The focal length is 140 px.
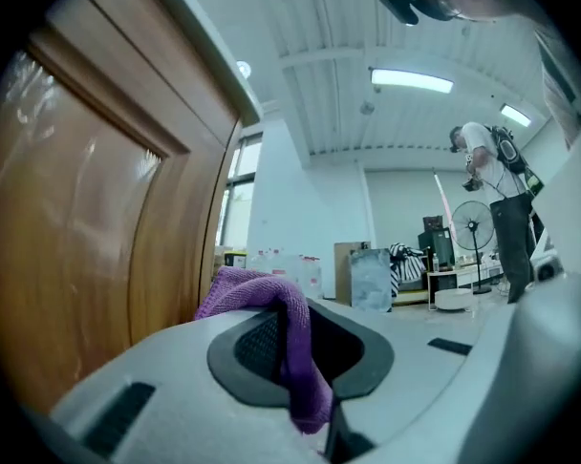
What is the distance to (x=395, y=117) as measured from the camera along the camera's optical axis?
174.2 centimetres

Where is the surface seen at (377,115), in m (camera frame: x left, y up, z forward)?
(-1.454, 1.958, 1.782)

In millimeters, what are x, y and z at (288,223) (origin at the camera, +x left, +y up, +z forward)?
(45, 156, 2761)

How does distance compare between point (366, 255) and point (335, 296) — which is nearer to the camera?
point (366, 255)

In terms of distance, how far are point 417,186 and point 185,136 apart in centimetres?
350.4

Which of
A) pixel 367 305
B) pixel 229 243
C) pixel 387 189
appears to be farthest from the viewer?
pixel 229 243

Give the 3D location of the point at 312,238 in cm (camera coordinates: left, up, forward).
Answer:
(-38.4, -11.2, 255.7)

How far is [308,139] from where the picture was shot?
2.53m

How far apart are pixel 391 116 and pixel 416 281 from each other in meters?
2.65

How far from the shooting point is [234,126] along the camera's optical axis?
14.8cm

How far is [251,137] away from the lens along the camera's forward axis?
4386mm

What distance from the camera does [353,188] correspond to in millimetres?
2589

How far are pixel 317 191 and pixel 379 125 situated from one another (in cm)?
171.6

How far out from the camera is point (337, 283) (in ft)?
7.21

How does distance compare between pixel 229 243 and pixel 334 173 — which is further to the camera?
pixel 229 243

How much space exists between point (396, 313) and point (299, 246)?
177.9 centimetres

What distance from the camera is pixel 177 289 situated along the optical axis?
3.36 inches

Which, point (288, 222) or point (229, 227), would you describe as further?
point (229, 227)

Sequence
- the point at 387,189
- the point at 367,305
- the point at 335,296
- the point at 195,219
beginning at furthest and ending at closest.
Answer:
the point at 387,189, the point at 335,296, the point at 367,305, the point at 195,219

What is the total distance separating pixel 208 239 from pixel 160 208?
0.159 ft

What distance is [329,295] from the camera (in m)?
2.20

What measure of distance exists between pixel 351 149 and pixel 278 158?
1696 millimetres

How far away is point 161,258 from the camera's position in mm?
77
